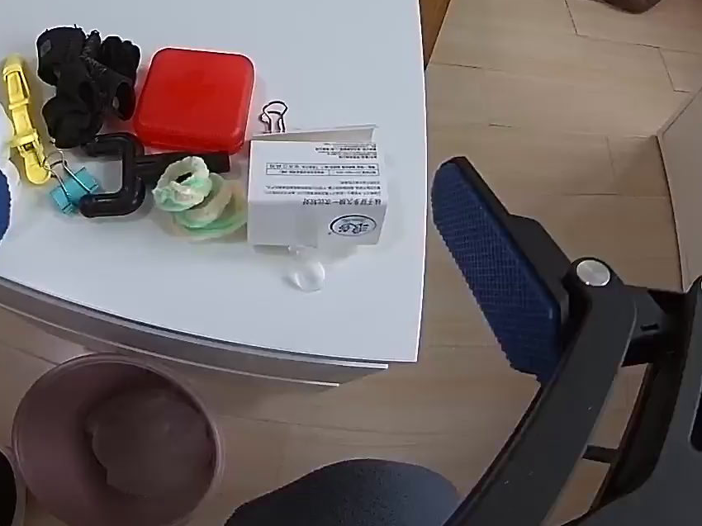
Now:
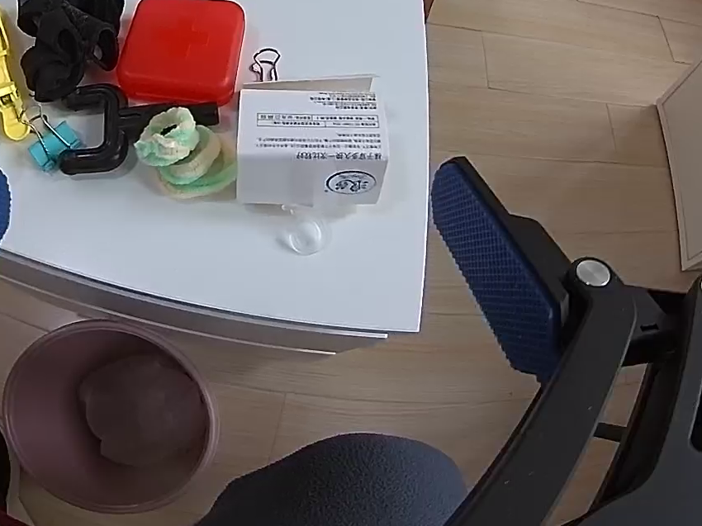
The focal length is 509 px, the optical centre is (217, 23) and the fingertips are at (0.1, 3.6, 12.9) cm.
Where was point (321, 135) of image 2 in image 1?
[326, 182]
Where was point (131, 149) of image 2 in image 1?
[148, 194]
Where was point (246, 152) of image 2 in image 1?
[256, 198]
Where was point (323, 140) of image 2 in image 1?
[327, 188]
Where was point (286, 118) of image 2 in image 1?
[293, 167]
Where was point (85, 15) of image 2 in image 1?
[103, 67]
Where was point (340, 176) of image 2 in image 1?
[343, 220]
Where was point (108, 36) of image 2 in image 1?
[126, 88]
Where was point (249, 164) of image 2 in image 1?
[259, 209]
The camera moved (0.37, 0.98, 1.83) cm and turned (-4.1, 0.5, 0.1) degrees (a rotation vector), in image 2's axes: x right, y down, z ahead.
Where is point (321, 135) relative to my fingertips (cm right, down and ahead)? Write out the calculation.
Same point in image 1: (326, 182)
Lens distortion: small
With the camera's turn undone = (326, 182) rotated by (4.1, -0.5, -0.1) degrees = (320, 142)
Disparity in y = 142 − 135 = 7 px, too small to triangulate
Depth by eye ≈ 20.6 cm
Right of the camera ≈ 4.4 cm
Down from the camera ≈ 4.6 cm
From the fingertips = (right, down, depth) − fingertips = (4.4, 4.6, 20.6) − (0.1, 3.6, 12.9) = (4.3, 1.0, 7.7) cm
If I closed now, would that point be between the fingertips? no
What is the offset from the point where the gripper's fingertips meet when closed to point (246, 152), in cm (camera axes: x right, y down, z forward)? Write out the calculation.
Same point in image 1: (256, 198)
Lens distortion: small
With the camera's turn undone = (256, 198) rotated by (4.1, -0.5, -0.1) degrees = (251, 158)
Disparity in y = 158 − 152 = 6 px, too small to triangulate
Depth by eye ≈ 20.4 cm
Right of the camera = (x − centre x) × depth / focal length = (246 − 217) × 20.4 / 509 = 1.2 cm
Down from the camera = (y − centre y) × depth / focal length = (152 − 23) × 20.4 / 509 = 5.2 cm
From the fingertips = (right, down, depth) − fingertips = (1.2, 5.2, 20.4) − (0.1, 3.6, 12.9) = (1.1, 1.6, 7.5) cm
If I closed now, would that point be between the fingertips? no
